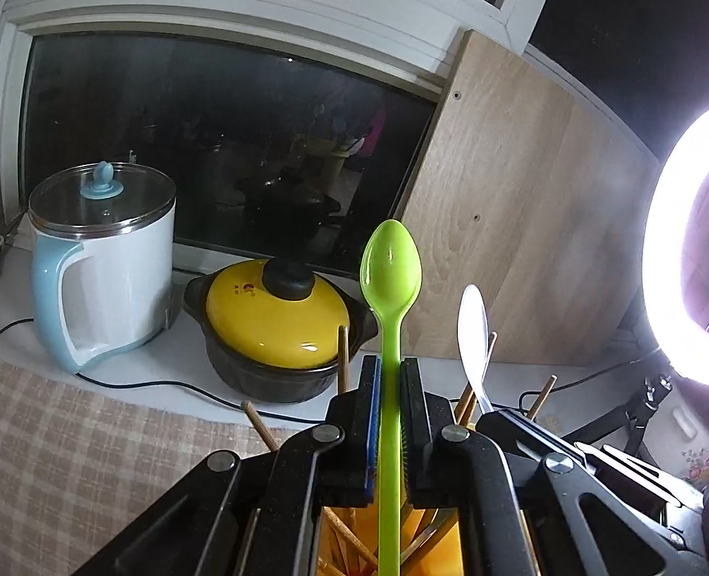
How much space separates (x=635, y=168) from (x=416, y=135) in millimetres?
370

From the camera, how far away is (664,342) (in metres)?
0.193

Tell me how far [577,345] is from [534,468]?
0.616 m

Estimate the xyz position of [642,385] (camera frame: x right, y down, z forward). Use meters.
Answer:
(0.265, 0.093, 0.222)

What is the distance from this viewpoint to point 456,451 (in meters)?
0.070

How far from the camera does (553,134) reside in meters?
0.340

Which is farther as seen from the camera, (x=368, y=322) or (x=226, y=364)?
(x=368, y=322)

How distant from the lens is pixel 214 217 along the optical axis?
443 millimetres

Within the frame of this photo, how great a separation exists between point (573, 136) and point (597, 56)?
0.641 feet

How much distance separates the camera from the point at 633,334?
30.08 inches

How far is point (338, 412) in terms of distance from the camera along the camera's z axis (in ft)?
0.295

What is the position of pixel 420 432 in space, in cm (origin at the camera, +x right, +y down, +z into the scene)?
(1.6, 3.6, 7.8)

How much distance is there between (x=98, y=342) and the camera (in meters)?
0.257

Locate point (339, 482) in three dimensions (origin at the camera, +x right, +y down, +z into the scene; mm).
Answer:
(-4, 43, 66)

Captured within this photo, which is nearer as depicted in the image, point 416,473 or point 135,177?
point 416,473

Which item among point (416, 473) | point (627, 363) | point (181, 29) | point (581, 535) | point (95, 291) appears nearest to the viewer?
point (581, 535)

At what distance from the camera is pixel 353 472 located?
69mm

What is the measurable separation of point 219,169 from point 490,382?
488 mm

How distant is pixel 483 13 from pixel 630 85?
351mm

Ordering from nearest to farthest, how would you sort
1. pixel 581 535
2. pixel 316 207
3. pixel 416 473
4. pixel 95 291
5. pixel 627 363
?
pixel 581 535 → pixel 416 473 → pixel 95 291 → pixel 316 207 → pixel 627 363

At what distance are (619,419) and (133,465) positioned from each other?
1.467 feet

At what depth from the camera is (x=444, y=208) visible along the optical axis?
36.7 centimetres

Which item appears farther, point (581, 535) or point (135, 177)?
point (135, 177)
